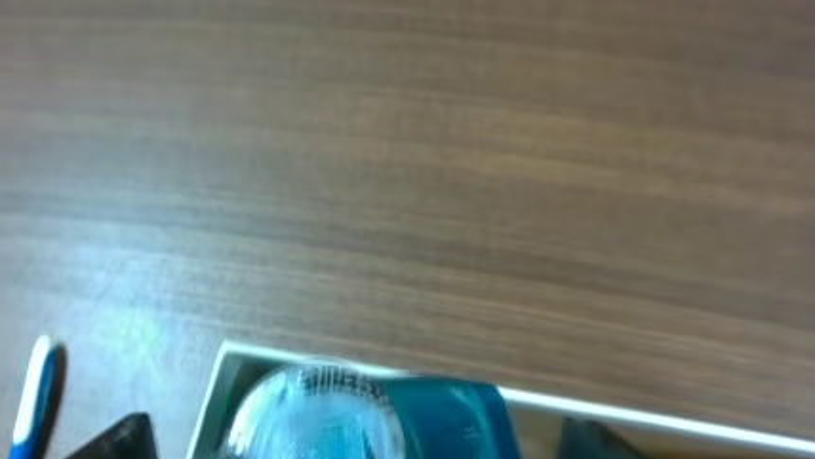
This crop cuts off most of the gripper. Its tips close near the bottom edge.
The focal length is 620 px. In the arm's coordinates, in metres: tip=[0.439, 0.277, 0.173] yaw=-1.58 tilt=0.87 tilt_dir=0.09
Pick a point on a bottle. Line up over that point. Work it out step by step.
Bottle: at (362, 458)
Spot straight below the gripper: (375, 449)
Gap right in the image ≈ -0.003 m
Gap up in the image ≈ -0.001 m
Image right, in the arm's axes = (cos(yaw), sin(yaw)) = (cos(-1.58), sin(-1.58)) = (-0.009, -1.000)
Image up, in the arm's axes = (-sin(yaw), cos(yaw)) = (1.000, -0.009)
Move = gap right * image right + gap up * image up = -0.003 * (-0.009, -1.000) + (-0.001) * (1.000, -0.009) = (-0.001, 0.003) m
New position = tip + move = (0.439, 0.277) + (-0.001, 0.003) = (0.438, 0.280) m
Distance to move = sqrt((-0.001)^2 + 0.003^2) = 0.003 m
Lined up before the move (within 0.02 m)? 0.003 < 0.02, so yes
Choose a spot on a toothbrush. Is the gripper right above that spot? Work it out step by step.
Toothbrush: at (39, 412)
Spot straight below the gripper: (375, 449)
Gap right in the image ≈ -0.178 m
Gap up in the image ≈ 0.031 m
Image right, in the arm's axes = (cos(yaw), sin(yaw)) = (cos(-1.58), sin(-1.58)) = (-0.009, -1.000)
Image up, in the arm's axes = (-sin(yaw), cos(yaw)) = (1.000, -0.009)
Move = gap right * image right + gap up * image up = -0.178 * (-0.009, -1.000) + 0.031 * (1.000, -0.009) = (0.033, 0.178) m
New position = tip + move = (0.439, 0.277) + (0.033, 0.178) = (0.472, 0.455) m
Distance to move = sqrt(0.033^2 + 0.178^2) = 0.181 m
Lined up (within 0.02 m)? 0.181 >= 0.02, so no
